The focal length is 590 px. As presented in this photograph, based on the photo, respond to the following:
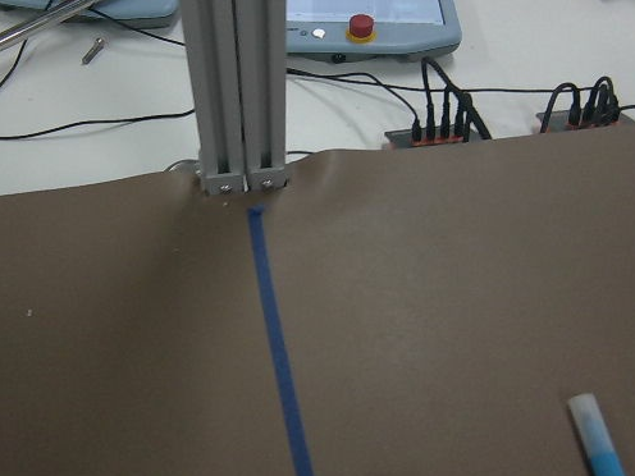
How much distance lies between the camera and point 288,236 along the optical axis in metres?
0.442

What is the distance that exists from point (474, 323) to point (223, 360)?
17.0 centimetres

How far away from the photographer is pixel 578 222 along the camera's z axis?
0.469m

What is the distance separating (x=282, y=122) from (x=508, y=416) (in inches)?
9.44

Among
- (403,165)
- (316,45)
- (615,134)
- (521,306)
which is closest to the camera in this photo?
(521,306)

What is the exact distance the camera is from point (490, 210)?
470mm

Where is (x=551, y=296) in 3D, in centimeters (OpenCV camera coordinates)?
(16.4, 4.1, 42.9)

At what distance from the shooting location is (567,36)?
78.1cm

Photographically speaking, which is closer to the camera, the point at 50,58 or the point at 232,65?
the point at 232,65

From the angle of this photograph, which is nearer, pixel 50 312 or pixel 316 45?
pixel 50 312

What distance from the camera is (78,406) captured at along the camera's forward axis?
359 millimetres

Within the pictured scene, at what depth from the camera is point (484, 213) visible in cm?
46.9

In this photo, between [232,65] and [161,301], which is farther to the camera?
[161,301]

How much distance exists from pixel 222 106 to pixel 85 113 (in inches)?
13.19

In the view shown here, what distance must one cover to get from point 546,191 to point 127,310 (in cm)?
33.5

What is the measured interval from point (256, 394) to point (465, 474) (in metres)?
0.130

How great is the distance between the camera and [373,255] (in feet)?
1.439

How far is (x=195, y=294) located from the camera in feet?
1.342

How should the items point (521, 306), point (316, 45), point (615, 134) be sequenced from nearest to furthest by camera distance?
point (521, 306), point (615, 134), point (316, 45)

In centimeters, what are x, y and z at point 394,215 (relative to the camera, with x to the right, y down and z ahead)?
(5.9, -1.7, 46.1)

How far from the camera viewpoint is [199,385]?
0.372 metres

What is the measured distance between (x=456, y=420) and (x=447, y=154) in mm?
225

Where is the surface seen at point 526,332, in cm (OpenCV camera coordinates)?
(14.0, 6.3, 41.1)
